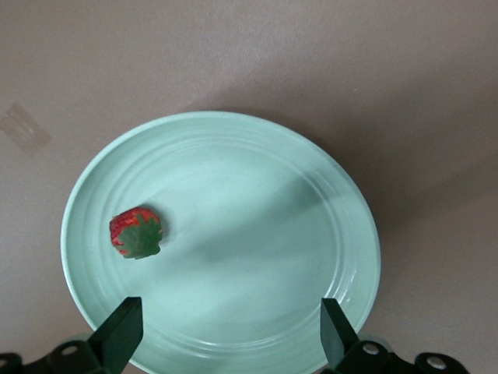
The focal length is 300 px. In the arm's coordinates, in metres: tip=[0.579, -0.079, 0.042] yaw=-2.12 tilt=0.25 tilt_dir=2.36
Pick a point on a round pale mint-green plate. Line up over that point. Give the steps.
Round pale mint-green plate: pixel (341, 226)
Where the gripper would land: (240, 259)
Error right in the picture: about 0.065 m
Error up in the picture: about 0.029 m
Picture right, in the arm's axes = (cos(yaw), sin(yaw)) = (cos(-2.12), sin(-2.12)) = (-0.522, -0.853)
Picture up, in the arm's axes = (-sin(yaw), cos(yaw)) = (0.853, -0.522)
Move = error right * picture right + error up * picture up = 0.065 * (-0.522, -0.853) + 0.029 * (0.853, -0.522) = (-0.009, -0.071) m
Target = tip + move = (0.579, -0.079) + (-0.009, -0.071) = (0.570, -0.150) m
Distance to move = sqrt((-0.009)^2 + (-0.071)^2) = 0.072 m
Lined up before the move (within 0.02 m)? 0.072 >= 0.02, so no
